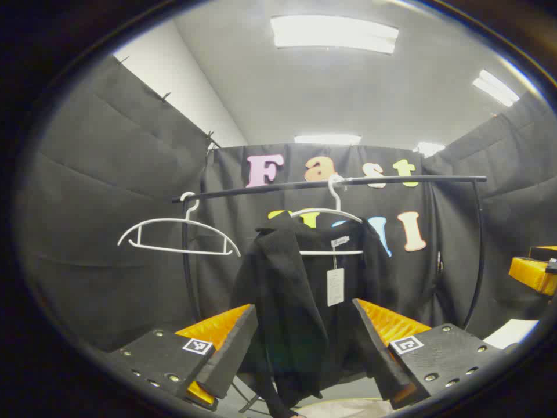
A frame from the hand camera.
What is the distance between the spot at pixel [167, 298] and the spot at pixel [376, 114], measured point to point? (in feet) 10.8
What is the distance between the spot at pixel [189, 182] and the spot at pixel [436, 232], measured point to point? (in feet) 5.6
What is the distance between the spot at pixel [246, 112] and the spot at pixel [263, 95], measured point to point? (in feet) 1.5
